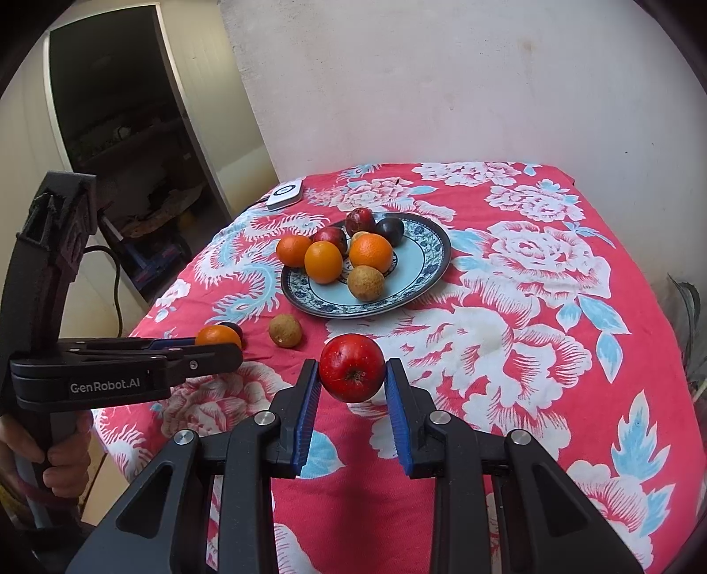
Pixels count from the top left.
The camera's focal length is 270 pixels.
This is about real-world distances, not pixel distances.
Input: What's the length of the vector from the point at column 206, row 196 to the point at column 187, row 165? A rough figure will do.
Output: Roughly 0.6 meters
Input: What's the length of the vector from the point at column 187, row 202 to the point at column 555, row 201? A rough figure will do.
Output: Roughly 3.1 meters
Input: What's the length of the vector from the point at column 272, row 217 to the point at column 179, row 342? A rough figure will do.
Output: Roughly 0.3 meters
Input: Along the viewing direction, how far away is the point at column 125, row 241? A rough figure will do.
Output: Roughly 1.6 meters
Input: Depth of the point at column 187, row 165 from the viewer? A rough figure will do.
Output: Roughly 2.5 meters
Input: Okay, the point at column 206, row 196 versus the point at column 179, row 342: which one's closer to the camera?
Output: The point at column 179, row 342
